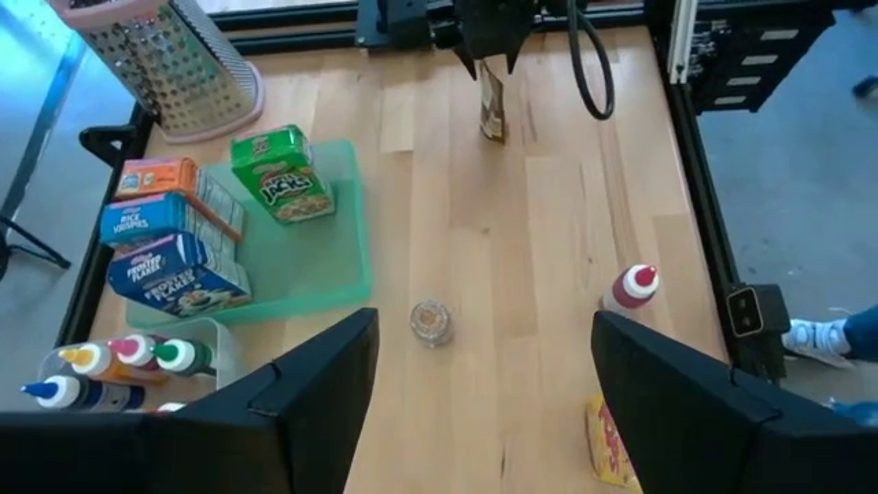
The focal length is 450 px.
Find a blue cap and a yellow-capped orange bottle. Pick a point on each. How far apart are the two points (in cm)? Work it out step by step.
Blue cap: at (44, 390), depth ≈ 38.7 cm
Yellow-capped orange bottle: at (92, 358), depth ≈ 40.4 cm
Offset in the image plane ≈ 3.7 cm
Depth offset = 40.4 − 38.7 = 1.7 cm
Distance = √(offset in the image plane² + depth offset²) = √(3.7² + 1.7²) = 4.1 cm
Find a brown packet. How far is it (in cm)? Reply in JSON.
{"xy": [491, 124], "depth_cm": 54.2}
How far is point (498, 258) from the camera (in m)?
0.511
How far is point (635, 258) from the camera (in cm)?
49.7
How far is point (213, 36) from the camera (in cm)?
54.3
